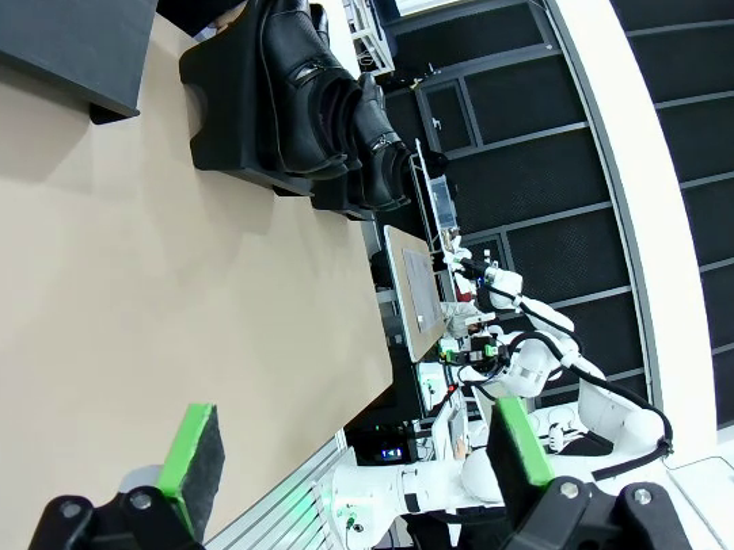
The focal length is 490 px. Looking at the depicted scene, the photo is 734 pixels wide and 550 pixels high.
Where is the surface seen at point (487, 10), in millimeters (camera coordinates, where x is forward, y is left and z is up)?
(4933, -1385, 3017)

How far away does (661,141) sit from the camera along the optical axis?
4.110 meters

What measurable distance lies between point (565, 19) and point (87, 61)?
5.318 meters

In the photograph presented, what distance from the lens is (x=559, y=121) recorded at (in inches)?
184.89

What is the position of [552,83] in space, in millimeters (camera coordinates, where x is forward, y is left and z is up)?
(4707, -1980, 2037)

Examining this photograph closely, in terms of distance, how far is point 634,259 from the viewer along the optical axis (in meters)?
4.323

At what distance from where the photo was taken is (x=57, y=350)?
0.308 meters

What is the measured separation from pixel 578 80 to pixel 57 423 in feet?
17.520

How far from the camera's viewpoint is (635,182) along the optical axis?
13.820 ft

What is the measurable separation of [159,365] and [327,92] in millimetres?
371

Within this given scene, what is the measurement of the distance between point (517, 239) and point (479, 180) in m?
0.729

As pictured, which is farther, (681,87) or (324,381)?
(681,87)

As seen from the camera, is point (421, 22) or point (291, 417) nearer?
point (291, 417)

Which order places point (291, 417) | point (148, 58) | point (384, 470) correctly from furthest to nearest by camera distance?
point (384, 470) → point (291, 417) → point (148, 58)

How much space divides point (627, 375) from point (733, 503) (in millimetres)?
1790

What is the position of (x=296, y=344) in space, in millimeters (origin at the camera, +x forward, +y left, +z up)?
(710, 103, -102)

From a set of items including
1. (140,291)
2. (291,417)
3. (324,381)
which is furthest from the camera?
(324,381)

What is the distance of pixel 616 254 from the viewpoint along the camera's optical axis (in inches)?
177.80

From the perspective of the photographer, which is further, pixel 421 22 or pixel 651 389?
pixel 421 22

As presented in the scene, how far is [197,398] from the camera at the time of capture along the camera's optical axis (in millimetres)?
460

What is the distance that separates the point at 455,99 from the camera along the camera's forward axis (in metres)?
5.075

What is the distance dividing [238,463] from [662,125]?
5019mm

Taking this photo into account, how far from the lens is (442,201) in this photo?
503.4 centimetres
